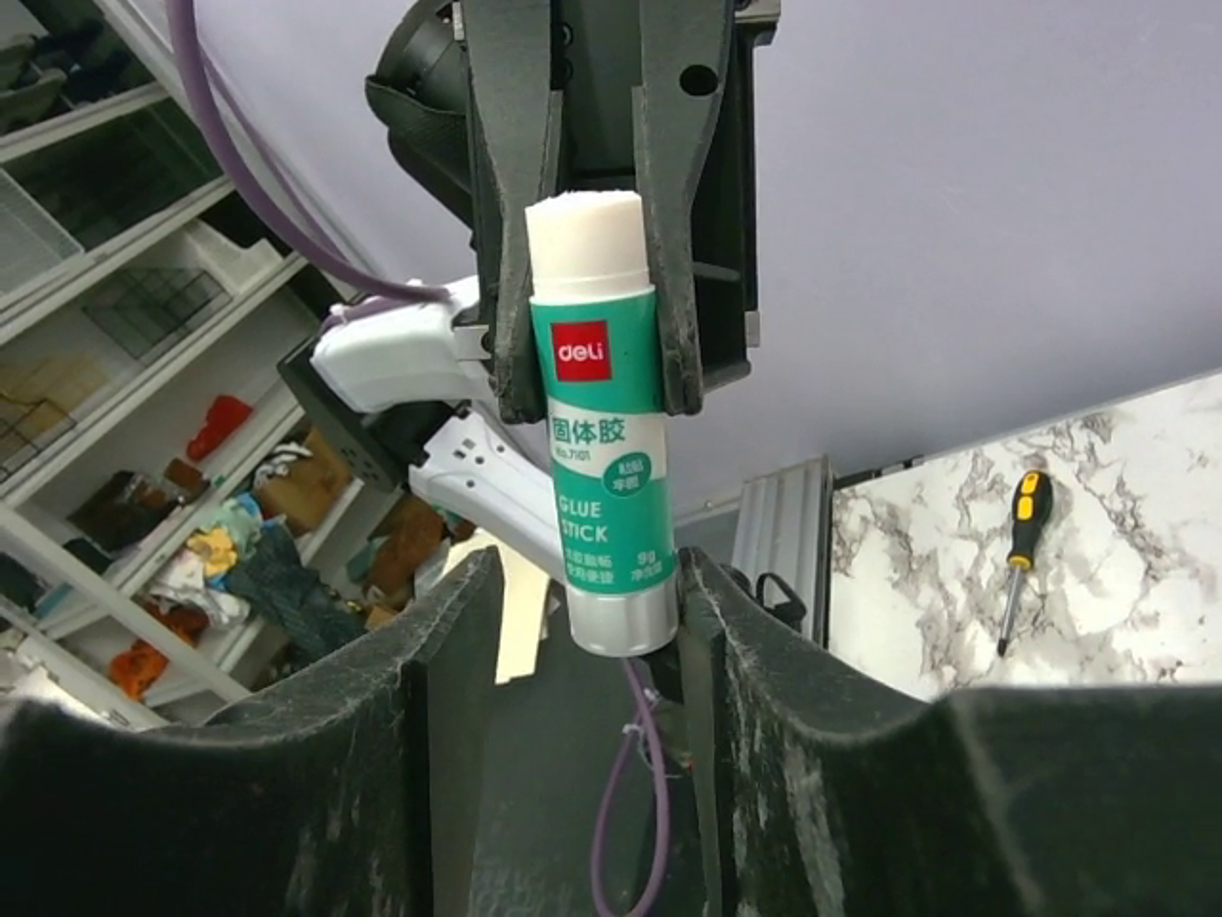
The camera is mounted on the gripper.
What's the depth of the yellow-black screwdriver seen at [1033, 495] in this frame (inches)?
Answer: 21.9 inches
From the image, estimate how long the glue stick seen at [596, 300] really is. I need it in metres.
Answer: 0.075 metres
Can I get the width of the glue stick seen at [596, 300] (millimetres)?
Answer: 18 millimetres
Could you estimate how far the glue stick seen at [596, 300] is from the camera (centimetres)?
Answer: 10.6 centimetres
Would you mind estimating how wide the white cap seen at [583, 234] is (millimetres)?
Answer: 17 millimetres
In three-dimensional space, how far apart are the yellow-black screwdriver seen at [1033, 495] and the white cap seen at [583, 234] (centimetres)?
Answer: 55.5 centimetres
